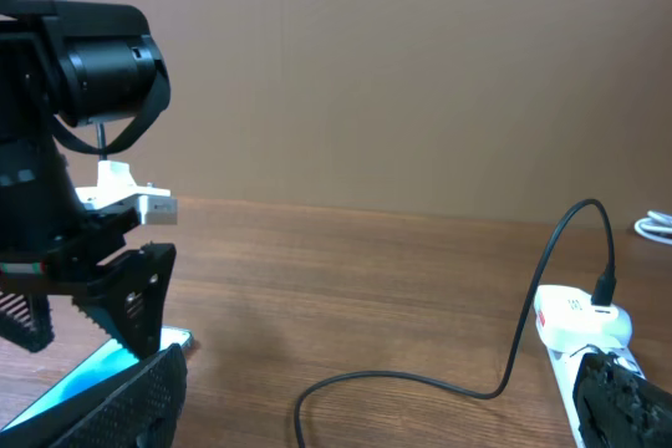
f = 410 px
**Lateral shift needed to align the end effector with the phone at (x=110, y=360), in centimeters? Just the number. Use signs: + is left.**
22.7

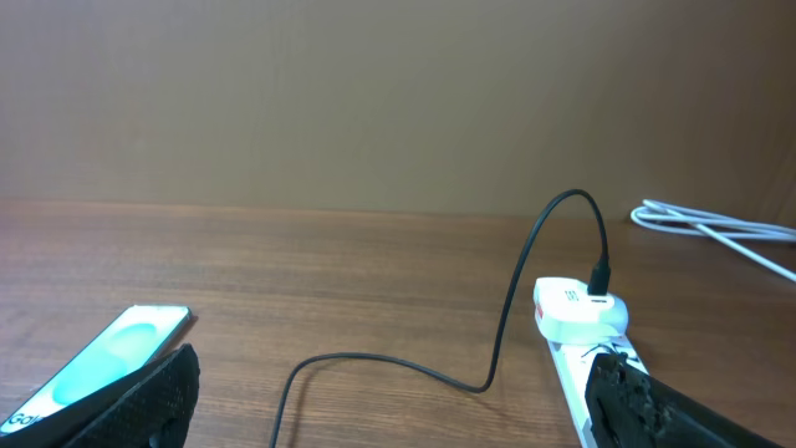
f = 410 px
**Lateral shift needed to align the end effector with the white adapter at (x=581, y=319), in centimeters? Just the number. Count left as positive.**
-15.2

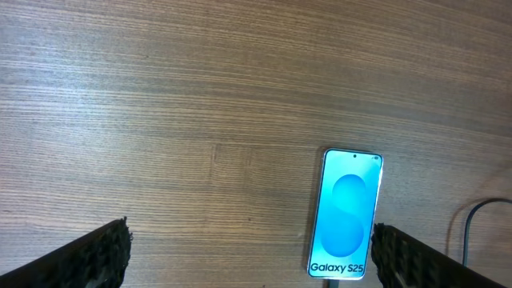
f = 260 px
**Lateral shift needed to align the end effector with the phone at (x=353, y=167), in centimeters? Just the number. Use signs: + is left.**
-10.7

